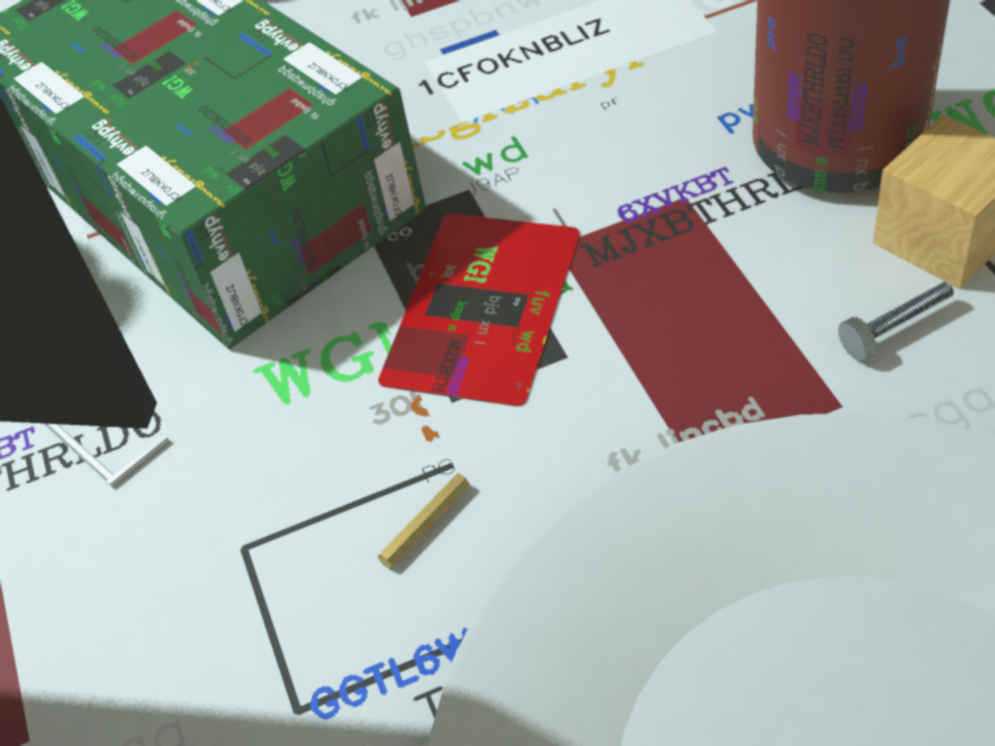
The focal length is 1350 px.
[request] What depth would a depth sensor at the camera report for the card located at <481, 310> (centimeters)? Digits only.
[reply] 48.8
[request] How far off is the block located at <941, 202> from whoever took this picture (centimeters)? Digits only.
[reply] 44.9
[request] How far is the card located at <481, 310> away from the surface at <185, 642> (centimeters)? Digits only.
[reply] 15.6
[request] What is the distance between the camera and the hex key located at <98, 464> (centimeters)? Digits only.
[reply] 46.2
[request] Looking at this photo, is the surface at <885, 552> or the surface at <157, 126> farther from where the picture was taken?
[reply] surface at <157, 126>
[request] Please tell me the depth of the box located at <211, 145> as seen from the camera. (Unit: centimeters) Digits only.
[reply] 47.1
